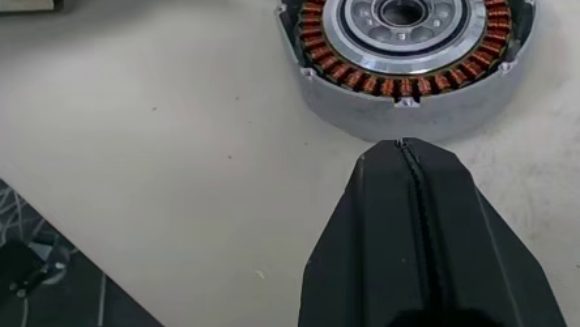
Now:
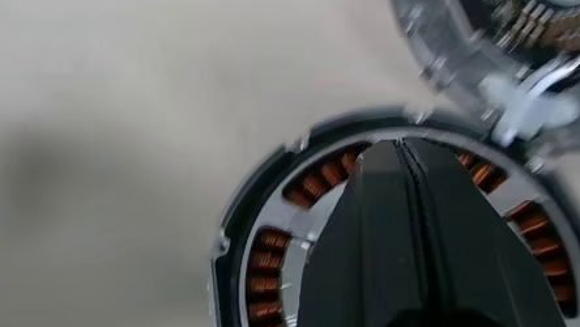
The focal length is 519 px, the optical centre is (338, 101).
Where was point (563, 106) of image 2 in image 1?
out of view
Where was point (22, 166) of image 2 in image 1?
[121, 11]
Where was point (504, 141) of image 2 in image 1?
out of view
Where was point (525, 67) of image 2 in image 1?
out of view
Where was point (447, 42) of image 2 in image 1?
out of view
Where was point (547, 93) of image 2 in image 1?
out of view
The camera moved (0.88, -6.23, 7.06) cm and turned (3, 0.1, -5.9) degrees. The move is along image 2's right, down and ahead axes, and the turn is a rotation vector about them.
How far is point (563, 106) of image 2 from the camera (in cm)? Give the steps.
In image 1: out of view, so can't triangulate
Estimated depth ≈ 12.7 cm
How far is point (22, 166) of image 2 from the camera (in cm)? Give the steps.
In image 1: (121, 11)
Lens distortion: small
With the camera's turn undone = (121, 11) rotated by (-3, -0.1, 5.9) degrees = (131, 17)
Disparity in y = 17 - 166 = -149 px
Pixels from centre = 17 - 101 = -84 px
Depth = (focal length × move down - pixels from centre × move ahead) / disparity = (519 × (-6.23) - (-84) × 7.06) / (-149) = (-3233.37 - (-593.04)) / (-149) = -2640.33 / (-149) = 17.7 cm
